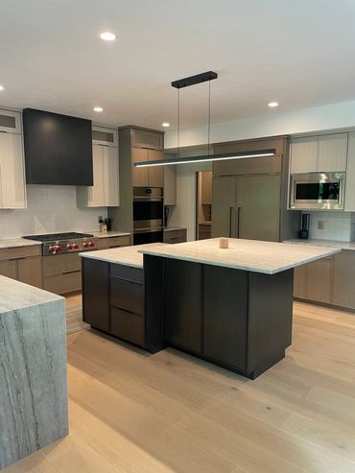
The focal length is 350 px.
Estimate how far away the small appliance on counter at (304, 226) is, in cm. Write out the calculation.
Opposite edges: (305, 213), (304, 239)
Actual size ≈ 40.8 cm
Size in pixels = √((305 - 304)² + (239 - 213)²) = 26 px
Distance from the camera = focal length · actual size / size in pixels = 350 · 40.8 / 26 = 549.2 cm
